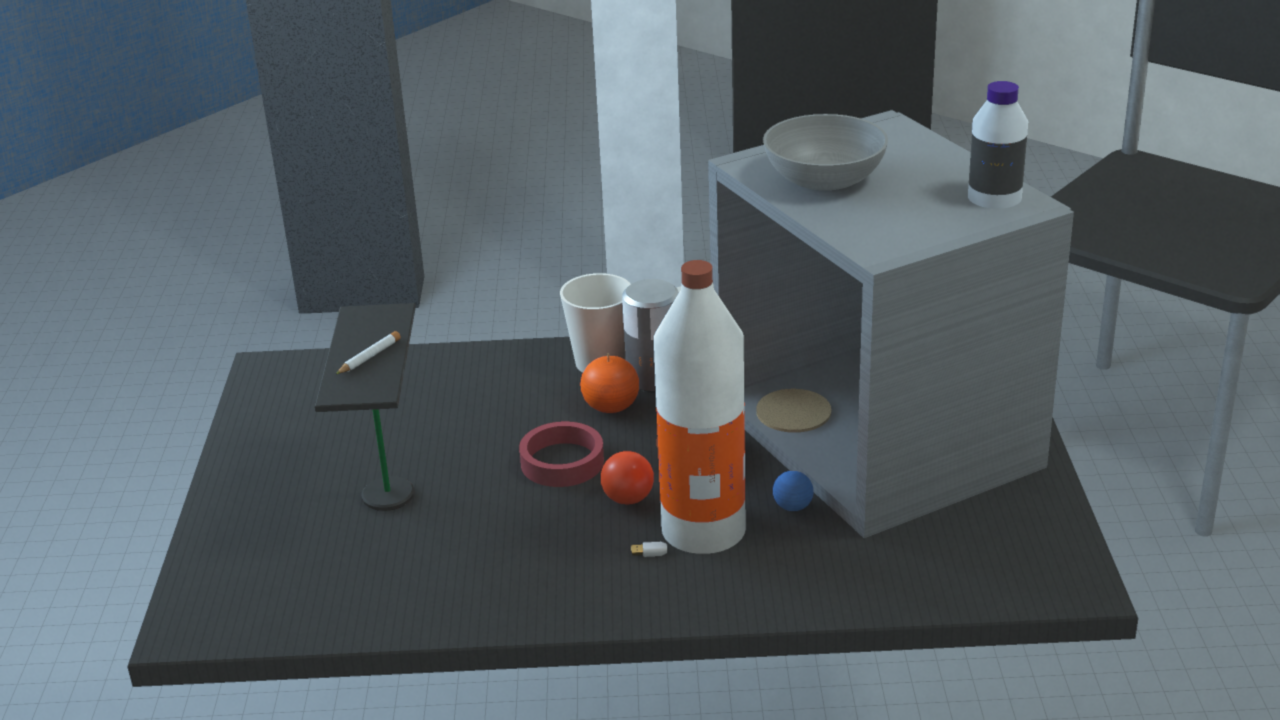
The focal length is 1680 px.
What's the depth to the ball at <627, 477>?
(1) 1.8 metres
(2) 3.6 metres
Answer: (1) 1.8 metres
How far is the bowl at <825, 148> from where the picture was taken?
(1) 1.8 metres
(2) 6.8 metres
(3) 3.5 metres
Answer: (1) 1.8 metres
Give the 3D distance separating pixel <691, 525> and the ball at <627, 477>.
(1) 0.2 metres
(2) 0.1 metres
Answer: (2) 0.1 metres
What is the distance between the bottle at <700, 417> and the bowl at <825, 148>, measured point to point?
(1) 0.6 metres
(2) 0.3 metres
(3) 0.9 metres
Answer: (2) 0.3 metres
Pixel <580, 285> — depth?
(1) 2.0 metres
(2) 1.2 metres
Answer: (1) 2.0 metres
